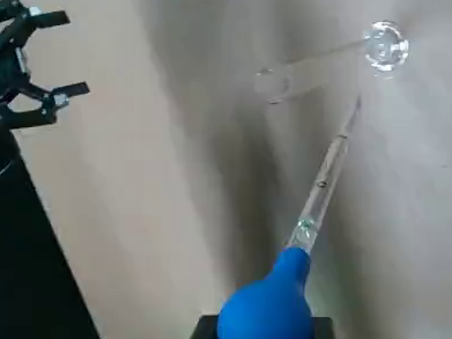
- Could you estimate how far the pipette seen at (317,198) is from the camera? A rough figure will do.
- About 24 cm
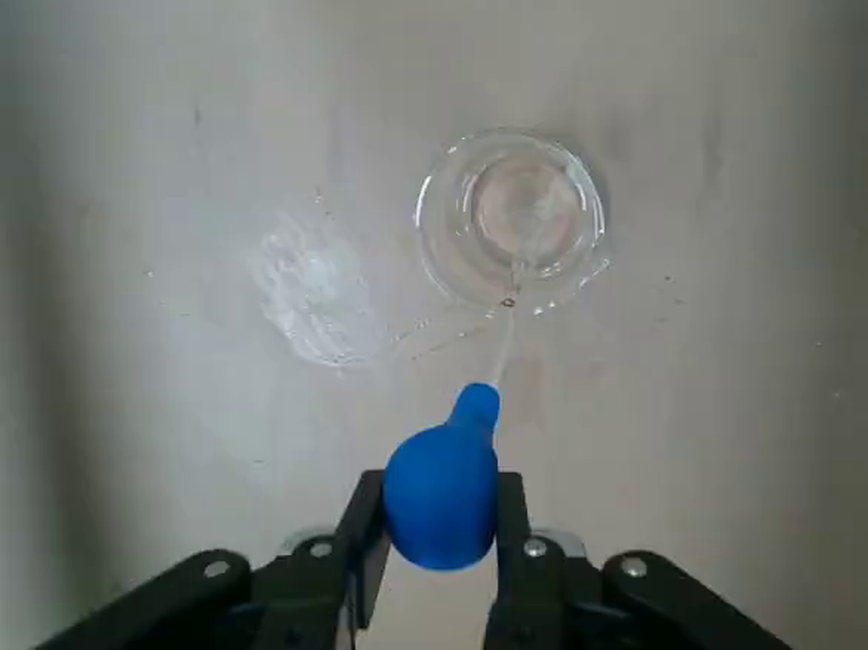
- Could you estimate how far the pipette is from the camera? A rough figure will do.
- About 13 cm
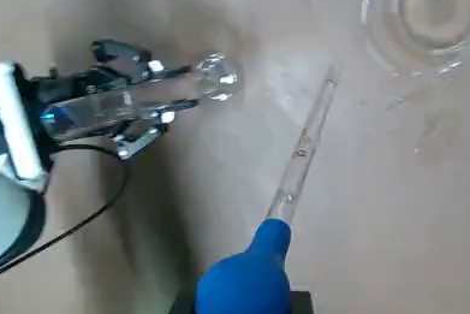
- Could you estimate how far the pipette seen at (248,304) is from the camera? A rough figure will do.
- About 13 cm
